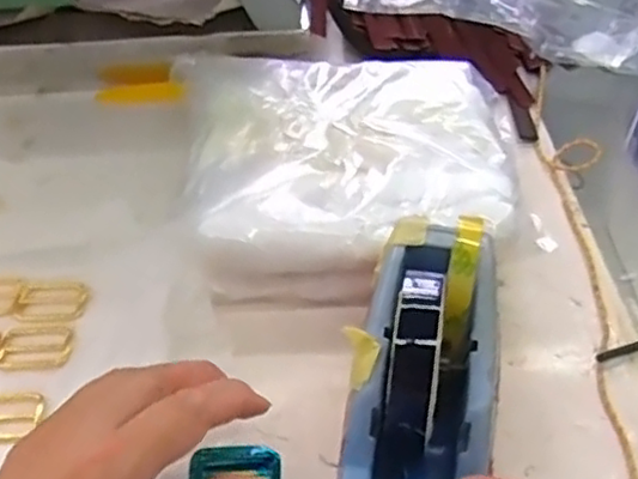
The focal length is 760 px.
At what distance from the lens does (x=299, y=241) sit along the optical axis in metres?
0.475

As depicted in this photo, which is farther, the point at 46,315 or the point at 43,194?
the point at 43,194

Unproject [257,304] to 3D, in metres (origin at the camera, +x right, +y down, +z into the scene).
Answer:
(-0.040, 0.043, 0.500)

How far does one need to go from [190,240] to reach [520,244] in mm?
207

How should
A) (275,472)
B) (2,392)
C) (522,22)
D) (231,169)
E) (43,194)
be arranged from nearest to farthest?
(275,472) < (2,392) < (231,169) < (43,194) < (522,22)

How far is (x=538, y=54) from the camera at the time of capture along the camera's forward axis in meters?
0.677

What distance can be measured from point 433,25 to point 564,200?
216 mm

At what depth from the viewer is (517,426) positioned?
1.479ft

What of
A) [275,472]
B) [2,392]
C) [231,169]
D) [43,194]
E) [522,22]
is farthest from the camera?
[522,22]

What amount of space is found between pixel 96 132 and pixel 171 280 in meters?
0.216

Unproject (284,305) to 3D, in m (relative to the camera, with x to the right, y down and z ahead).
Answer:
(-0.023, 0.044, 0.503)

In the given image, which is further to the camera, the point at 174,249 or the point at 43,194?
the point at 43,194

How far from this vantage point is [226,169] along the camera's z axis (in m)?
0.517

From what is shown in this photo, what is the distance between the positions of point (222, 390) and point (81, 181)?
299 mm

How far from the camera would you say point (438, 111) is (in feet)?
1.849

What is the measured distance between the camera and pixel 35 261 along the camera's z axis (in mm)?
538

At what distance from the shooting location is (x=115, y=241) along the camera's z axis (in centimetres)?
54.4

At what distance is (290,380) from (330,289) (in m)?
0.066

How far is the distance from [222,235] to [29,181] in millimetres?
219

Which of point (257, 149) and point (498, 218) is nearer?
point (498, 218)

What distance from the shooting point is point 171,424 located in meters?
0.324

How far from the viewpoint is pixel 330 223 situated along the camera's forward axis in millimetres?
478

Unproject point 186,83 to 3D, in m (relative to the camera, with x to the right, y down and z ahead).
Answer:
(-0.104, -0.123, 0.598)
